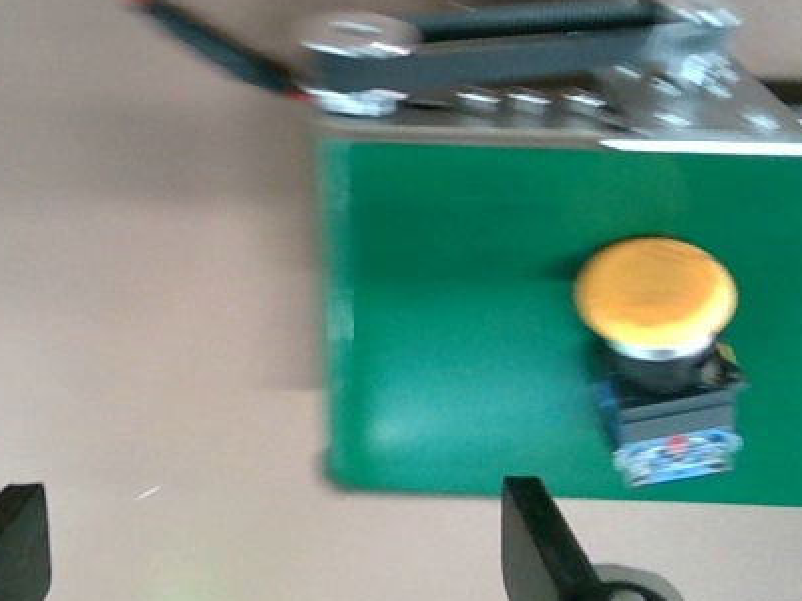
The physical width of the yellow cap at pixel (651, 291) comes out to 0.031m.
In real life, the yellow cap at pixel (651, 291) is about 0.044m long.
